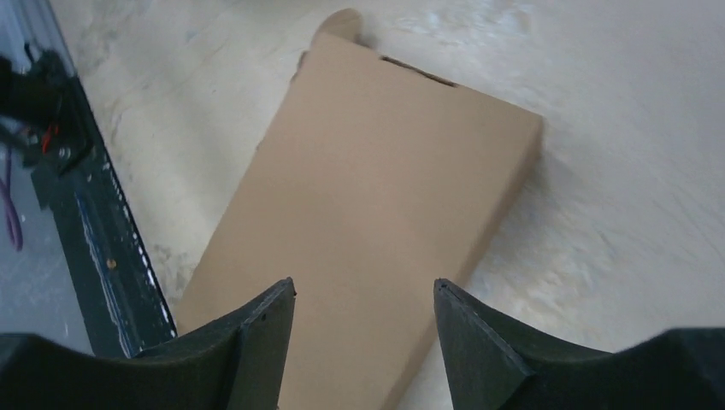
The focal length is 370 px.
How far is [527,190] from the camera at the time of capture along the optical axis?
28.0cm

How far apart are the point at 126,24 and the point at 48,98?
0.143 metres

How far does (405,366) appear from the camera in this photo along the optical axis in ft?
0.761

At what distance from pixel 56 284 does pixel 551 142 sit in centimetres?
58.2

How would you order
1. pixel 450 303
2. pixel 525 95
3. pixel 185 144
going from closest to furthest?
pixel 450 303, pixel 525 95, pixel 185 144

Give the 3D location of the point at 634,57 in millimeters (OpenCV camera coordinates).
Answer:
(193, -110, 267)

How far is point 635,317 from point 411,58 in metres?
0.265

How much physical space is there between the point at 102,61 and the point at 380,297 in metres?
0.536

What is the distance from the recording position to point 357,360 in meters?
0.244

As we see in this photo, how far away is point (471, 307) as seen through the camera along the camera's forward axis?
103 mm

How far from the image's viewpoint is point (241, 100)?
402mm

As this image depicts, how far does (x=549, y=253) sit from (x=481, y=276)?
51 mm

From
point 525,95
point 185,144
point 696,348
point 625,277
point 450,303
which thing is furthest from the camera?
point 185,144

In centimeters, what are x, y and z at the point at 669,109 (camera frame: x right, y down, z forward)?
(20.9, -6.9, 25.4)

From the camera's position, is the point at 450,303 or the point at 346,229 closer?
the point at 450,303

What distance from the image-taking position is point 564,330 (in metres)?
0.257

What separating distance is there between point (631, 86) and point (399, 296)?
225 millimetres

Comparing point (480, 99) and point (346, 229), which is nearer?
point (480, 99)

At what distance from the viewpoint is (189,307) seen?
0.970ft

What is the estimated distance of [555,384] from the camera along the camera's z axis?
57 mm

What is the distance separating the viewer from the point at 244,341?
3.47 inches

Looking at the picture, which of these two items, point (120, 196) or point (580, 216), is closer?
point (580, 216)

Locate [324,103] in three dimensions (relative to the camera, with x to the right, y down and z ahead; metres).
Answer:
(-0.034, -0.080, 0.284)
